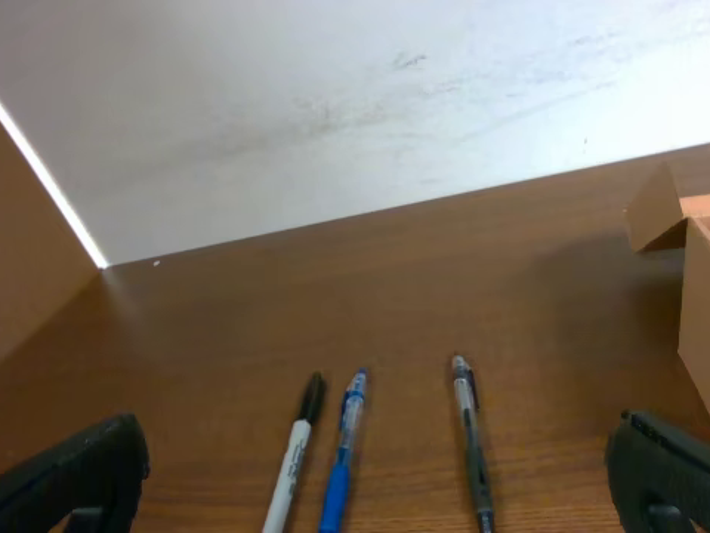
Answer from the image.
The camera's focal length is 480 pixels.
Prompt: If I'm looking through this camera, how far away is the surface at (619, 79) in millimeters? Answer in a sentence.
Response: The camera is 513 millimeters from the surface at (619, 79).

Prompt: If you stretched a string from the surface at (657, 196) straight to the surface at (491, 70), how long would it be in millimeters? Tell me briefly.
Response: Just about 296 millimeters.

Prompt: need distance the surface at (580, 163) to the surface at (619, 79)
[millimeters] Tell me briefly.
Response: Best guess: 101 millimeters.

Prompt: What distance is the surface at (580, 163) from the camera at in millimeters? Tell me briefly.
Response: Approximately 568 millimeters.

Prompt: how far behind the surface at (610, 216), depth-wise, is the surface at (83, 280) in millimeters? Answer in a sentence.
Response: The surface at (83, 280) is 261 millimeters farther back.

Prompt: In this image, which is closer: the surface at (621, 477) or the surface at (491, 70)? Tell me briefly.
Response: The surface at (621, 477).

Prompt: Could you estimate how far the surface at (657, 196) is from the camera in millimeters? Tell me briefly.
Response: 295 millimeters, roughly.

